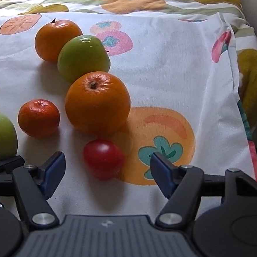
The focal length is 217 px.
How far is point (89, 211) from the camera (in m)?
0.154
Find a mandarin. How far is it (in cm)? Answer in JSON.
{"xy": [39, 116], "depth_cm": 18.4}
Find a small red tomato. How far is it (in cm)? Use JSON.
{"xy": [104, 161], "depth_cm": 16.1}
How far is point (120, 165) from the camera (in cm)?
16.3
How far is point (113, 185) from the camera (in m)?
0.168
